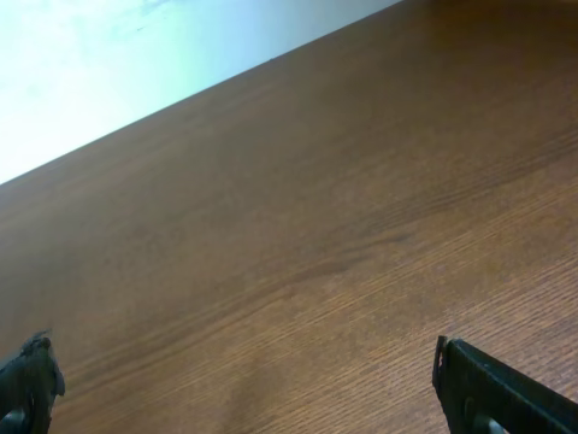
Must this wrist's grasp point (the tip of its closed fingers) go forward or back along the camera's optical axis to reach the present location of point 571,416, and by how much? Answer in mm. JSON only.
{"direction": "back", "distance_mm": 29}

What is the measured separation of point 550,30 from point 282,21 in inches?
13.35

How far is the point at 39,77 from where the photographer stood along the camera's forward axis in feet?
1.602

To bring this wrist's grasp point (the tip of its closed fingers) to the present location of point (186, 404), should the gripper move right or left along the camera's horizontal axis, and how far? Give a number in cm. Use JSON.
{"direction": "left", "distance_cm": 5.6}

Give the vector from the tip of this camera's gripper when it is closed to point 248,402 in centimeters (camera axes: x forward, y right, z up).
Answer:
(14.1, -1.5, -7.8)

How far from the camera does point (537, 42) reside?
0.457m

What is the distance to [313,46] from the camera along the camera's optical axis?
611 millimetres

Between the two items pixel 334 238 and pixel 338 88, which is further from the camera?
pixel 338 88

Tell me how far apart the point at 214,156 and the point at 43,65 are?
274 mm

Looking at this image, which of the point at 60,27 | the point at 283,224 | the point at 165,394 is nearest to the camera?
the point at 165,394

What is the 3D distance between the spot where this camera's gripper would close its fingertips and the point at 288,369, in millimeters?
163

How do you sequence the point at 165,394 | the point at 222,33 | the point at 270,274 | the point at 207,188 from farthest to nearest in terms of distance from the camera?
1. the point at 222,33
2. the point at 207,188
3. the point at 270,274
4. the point at 165,394

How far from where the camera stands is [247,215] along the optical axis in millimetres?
360

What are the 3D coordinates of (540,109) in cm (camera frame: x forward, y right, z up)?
(37.3, 22.4, 9.7)

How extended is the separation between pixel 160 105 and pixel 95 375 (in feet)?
1.401

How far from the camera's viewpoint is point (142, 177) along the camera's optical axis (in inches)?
17.78

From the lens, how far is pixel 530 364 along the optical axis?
22.1 centimetres

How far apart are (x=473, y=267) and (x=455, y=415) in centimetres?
19.9

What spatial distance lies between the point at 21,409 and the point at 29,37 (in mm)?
542

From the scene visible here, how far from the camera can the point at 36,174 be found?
53.1 cm

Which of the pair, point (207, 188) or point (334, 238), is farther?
point (207, 188)

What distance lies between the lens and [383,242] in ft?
0.990

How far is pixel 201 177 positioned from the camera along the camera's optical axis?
42.2 cm

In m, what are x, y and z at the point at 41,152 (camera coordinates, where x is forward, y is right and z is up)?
(0.542, -0.367, 0.096)

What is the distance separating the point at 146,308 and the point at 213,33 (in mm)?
423

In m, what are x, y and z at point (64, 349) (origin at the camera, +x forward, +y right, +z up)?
(0.293, -0.179, -0.105)

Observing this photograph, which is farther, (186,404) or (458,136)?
(458,136)
